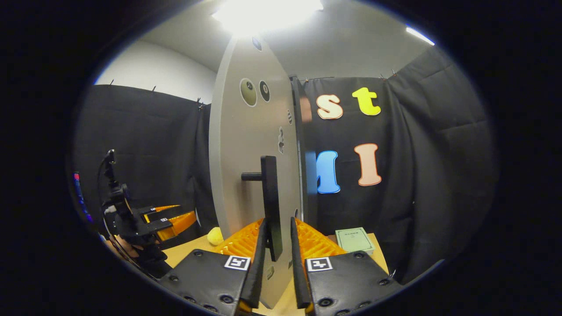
**Question:** Depth reading at the spot at <335, 73>? I need it in centimetres.
**Answer:** 95.9 centimeters

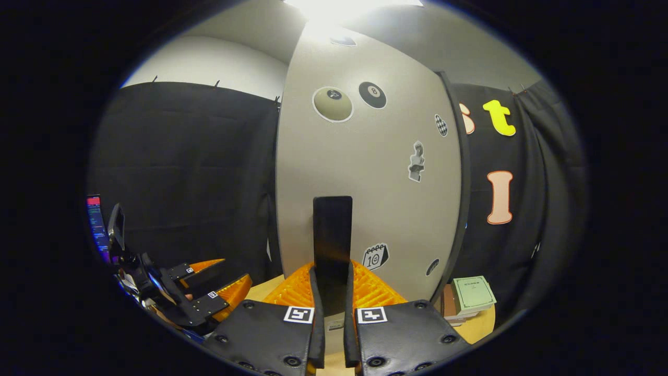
**Question:** Depth reading at the spot at <383, 297>? I need it in centimetres.
**Answer:** 7.8 centimeters

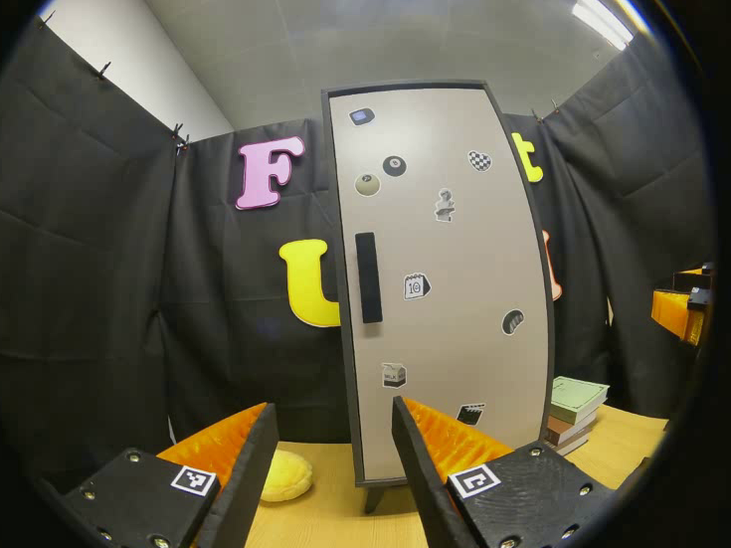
**Question:** Depth reading at the dark upright handle located at <368, 277>? I need it in centimetres.
**Answer:** 49.8 centimeters

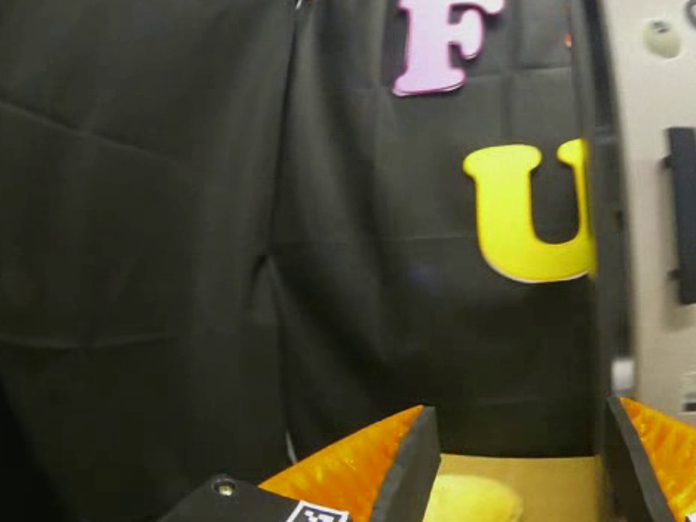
**Question:** Depth reading at the spot at <346, 43>? I need it in centimetres.
**Answer:** 115.0 centimeters

